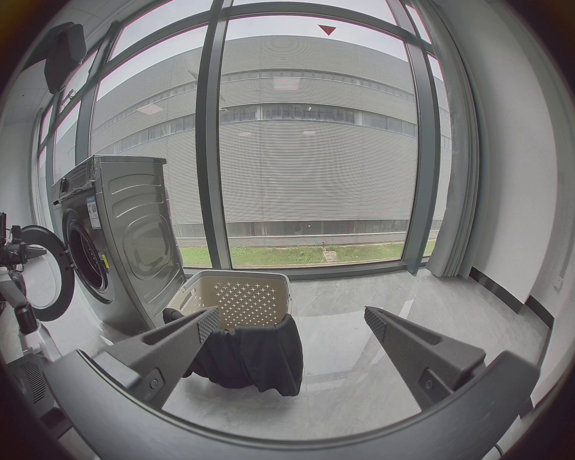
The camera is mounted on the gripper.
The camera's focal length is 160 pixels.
[INFO] closest between the spot at pixel [375, 261] and the spot at pixel [227, 216]: spot at pixel [227, 216]
[INFO] the spot at pixel [276, 233] to the spot at pixel [211, 292] straight line (m): 0.570
[INFO] camera-to-garment near [252, 356] distance (m): 0.324
[INFO] farther item, the spot at pixel [187, 137] vs the spot at pixel [211, 292]: spot at pixel [187, 137]
